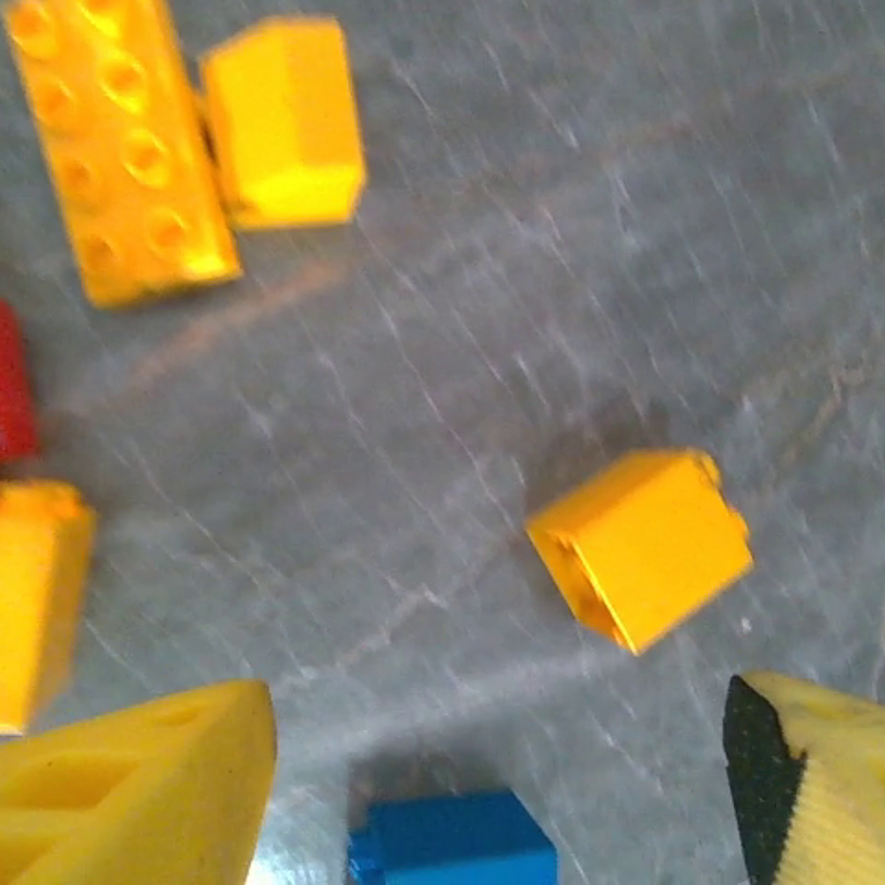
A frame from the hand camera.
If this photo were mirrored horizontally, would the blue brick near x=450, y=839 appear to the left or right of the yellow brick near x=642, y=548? right
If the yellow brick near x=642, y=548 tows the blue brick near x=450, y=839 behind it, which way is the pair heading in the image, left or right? right
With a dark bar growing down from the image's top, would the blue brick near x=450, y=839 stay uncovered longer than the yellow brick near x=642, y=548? yes
